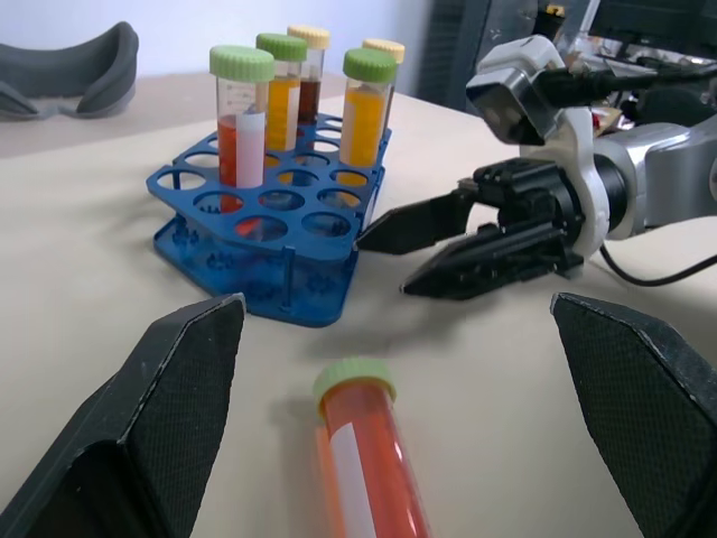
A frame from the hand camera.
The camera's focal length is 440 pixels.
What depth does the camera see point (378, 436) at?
I'd estimate 16.2 cm.
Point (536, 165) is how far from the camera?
Depth: 24.2 cm.
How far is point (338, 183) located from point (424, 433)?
19.6 cm or so.
